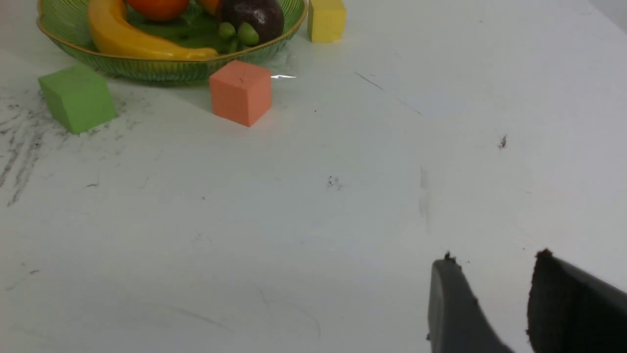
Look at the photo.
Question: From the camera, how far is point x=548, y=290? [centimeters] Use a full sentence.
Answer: Point x=548, y=290 lies at roughly 10.7 centimeters from the camera.

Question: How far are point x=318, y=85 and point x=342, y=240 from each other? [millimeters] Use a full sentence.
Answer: The actual distance between point x=318, y=85 and point x=342, y=240 is close to 187 millimeters.

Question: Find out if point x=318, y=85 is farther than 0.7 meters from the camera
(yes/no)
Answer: no

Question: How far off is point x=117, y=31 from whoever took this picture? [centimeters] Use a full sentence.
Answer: Point x=117, y=31 lies at roughly 37.5 centimeters from the camera.

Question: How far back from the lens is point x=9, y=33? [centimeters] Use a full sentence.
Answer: In this image, the depth of point x=9, y=33 is roughly 44.7 centimeters.

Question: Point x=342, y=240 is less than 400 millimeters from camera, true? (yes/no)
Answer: yes

